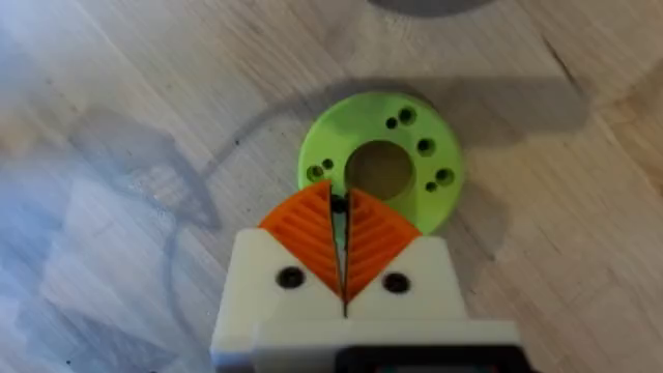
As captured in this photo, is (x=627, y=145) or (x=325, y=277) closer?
(x=325, y=277)

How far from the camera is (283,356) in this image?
106 mm

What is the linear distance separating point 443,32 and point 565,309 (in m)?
0.179

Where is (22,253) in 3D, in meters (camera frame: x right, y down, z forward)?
(-0.205, 0.048, 0.248)

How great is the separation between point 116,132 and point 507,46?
229mm

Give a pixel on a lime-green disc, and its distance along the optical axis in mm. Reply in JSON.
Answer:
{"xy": [380, 166], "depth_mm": 222}

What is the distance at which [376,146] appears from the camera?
0.723 ft

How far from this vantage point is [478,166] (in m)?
0.217

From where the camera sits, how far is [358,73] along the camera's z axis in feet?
0.693

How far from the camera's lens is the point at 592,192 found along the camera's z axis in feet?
0.706

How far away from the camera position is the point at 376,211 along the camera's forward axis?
17.7 centimetres

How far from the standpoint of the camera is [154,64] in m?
0.218

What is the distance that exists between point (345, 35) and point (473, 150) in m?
0.097

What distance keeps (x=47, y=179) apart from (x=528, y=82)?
0.958 ft

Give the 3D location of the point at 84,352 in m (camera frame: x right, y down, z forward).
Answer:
(-0.172, 0.118, 0.259)

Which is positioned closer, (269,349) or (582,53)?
(269,349)

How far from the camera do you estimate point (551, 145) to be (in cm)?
21.2

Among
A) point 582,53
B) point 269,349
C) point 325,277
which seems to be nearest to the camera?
point 269,349
